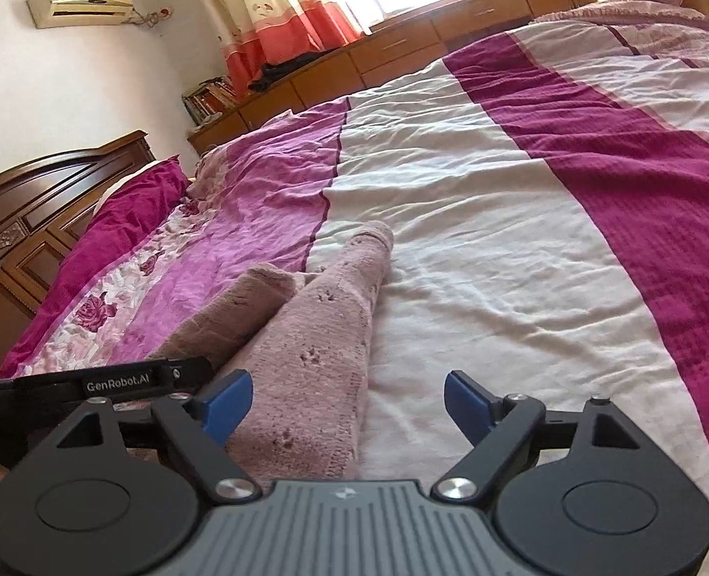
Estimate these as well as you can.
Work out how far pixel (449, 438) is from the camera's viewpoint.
18.0 centimetres
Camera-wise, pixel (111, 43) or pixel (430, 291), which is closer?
Pixel (430, 291)
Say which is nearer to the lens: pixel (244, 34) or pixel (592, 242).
Pixel (592, 242)
